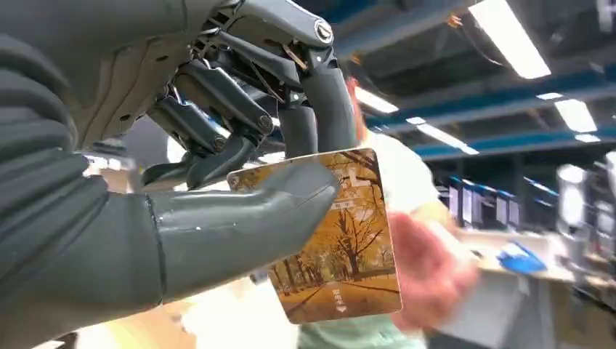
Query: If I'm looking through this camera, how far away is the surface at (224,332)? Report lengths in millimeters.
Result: 516 millimeters
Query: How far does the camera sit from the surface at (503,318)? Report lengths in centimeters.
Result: 218.2 centimeters
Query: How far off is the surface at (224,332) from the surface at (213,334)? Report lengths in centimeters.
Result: 1.7 centimeters
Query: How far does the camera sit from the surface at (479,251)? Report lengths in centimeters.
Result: 217.3 centimeters
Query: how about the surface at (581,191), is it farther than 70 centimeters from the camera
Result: yes
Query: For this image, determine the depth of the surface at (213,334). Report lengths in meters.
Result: 0.506 meters
